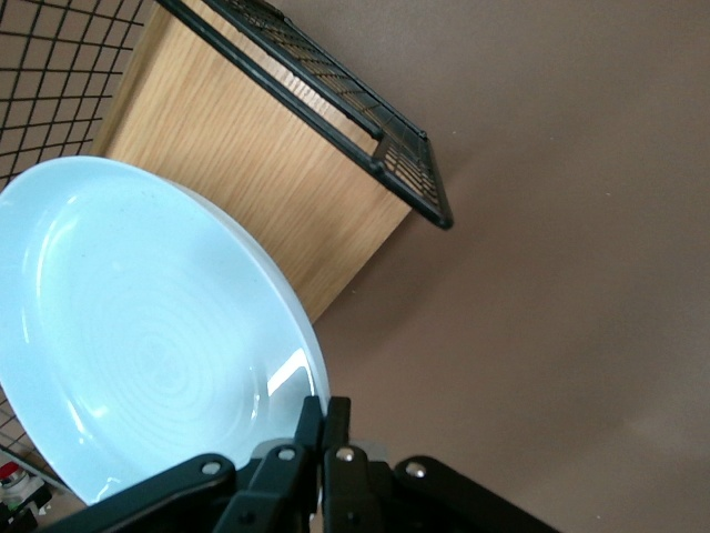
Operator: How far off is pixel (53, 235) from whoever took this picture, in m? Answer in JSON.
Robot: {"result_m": 0.185}
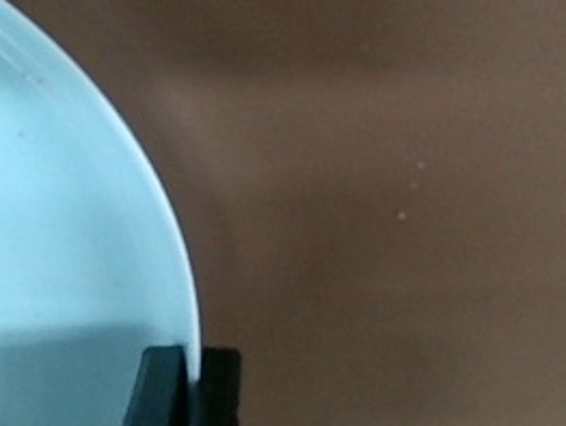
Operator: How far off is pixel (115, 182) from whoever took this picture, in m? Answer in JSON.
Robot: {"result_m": 0.154}
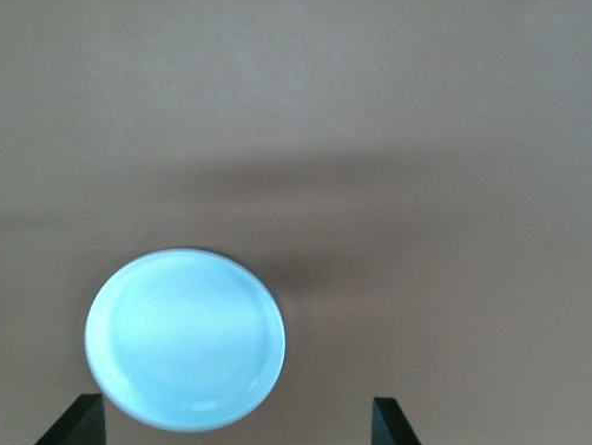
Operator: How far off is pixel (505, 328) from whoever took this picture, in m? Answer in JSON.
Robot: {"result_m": 0.456}
